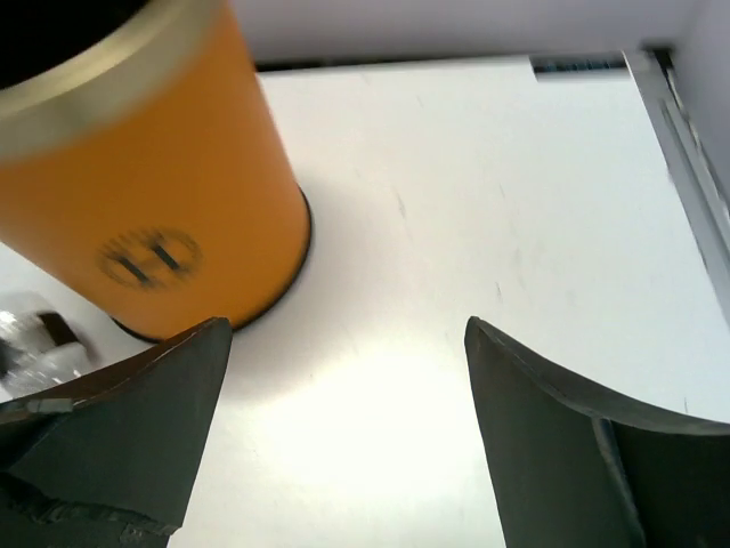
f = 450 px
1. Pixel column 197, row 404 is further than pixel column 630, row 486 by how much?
Just about 6.4 cm.
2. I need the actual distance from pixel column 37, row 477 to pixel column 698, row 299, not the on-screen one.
My estimate is 47.1 cm.
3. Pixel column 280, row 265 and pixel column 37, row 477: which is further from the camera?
Pixel column 280, row 265 is more distant.
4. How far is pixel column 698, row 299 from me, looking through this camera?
38.9 cm from the camera.
